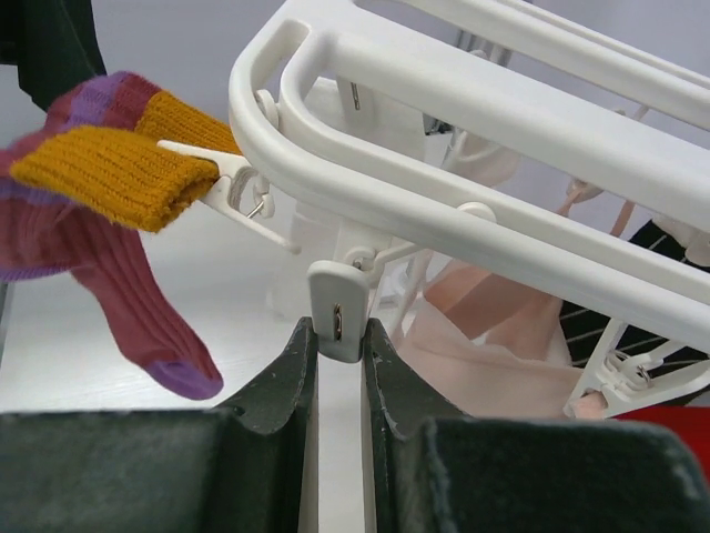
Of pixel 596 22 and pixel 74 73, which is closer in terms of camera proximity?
pixel 74 73

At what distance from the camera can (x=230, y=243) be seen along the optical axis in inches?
23.79

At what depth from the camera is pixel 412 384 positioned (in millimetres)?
90

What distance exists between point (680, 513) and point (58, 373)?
1.917 ft

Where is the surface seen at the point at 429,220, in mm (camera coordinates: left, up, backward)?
(-18, 12, -102)

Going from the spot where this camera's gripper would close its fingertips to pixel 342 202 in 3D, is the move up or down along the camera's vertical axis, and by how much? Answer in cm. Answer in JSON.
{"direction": "up", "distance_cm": 3.6}

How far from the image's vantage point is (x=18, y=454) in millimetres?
31

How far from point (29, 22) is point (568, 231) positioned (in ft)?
0.675

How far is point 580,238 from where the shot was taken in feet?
0.344

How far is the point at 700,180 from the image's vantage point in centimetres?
11.7

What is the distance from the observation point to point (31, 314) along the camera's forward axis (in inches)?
20.46

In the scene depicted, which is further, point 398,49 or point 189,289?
point 189,289

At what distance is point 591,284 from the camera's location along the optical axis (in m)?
0.102

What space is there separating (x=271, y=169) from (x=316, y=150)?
0.050ft

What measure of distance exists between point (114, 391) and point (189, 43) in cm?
47.2

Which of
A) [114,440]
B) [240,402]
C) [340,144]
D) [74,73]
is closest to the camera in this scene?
[114,440]

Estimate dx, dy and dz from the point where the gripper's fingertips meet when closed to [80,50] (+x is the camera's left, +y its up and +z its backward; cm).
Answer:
(9.5, 9.9, -0.5)

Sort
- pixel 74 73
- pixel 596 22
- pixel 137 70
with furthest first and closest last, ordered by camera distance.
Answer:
pixel 137 70, pixel 596 22, pixel 74 73

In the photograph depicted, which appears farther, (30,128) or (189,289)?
(30,128)

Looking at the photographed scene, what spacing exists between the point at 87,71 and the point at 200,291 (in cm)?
42.7

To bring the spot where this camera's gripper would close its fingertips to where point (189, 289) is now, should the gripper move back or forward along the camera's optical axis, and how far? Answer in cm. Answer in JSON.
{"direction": "forward", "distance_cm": 41.0}

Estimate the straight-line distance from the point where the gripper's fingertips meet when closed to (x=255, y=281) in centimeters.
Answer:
44.3

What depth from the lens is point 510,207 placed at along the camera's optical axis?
106 millimetres

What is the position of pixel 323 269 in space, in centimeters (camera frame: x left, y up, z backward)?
(0.8, 0.0, -10.8)

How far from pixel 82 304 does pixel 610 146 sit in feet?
1.921

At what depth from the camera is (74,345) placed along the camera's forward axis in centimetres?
50.3

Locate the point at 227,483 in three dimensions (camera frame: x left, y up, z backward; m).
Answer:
(0.011, -0.019, -0.039)
